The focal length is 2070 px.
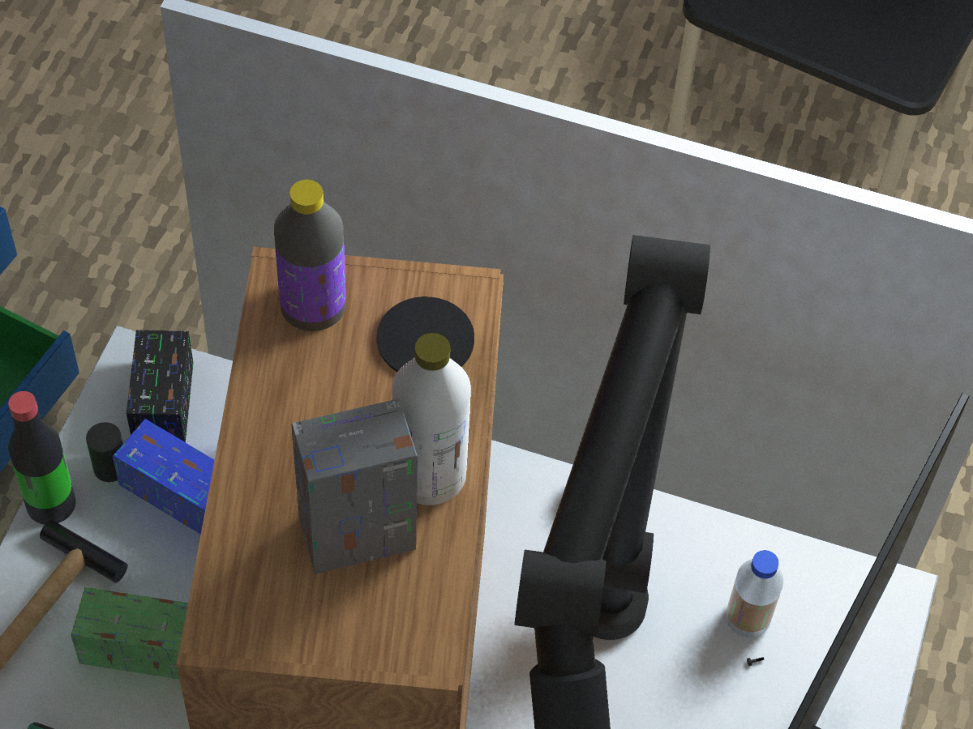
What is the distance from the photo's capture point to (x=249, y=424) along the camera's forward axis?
1.95m

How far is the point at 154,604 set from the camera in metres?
2.36

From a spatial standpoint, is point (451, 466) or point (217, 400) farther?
point (217, 400)

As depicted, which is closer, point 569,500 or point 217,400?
point 569,500

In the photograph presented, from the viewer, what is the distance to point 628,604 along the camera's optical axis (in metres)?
2.42

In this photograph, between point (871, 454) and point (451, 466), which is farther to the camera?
point (871, 454)

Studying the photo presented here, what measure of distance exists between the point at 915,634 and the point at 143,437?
0.95 meters

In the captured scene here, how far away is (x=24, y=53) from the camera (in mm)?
3829

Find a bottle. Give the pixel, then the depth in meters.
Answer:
[39,462], 2.379 meters

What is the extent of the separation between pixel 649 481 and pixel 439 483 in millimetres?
402

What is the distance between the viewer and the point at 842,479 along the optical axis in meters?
2.86

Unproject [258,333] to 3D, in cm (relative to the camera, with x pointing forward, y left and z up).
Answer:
(200.5, 22.2, 3.0)

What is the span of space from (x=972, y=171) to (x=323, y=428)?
2.29m

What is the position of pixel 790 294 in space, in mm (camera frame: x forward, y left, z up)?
(2561, -378, 87)

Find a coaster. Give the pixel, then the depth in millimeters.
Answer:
[419,322], 2014 millimeters

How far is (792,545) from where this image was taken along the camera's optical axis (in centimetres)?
251.7

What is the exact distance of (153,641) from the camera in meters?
2.33

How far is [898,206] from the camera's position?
2.38 meters

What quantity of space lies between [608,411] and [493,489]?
2.112ft
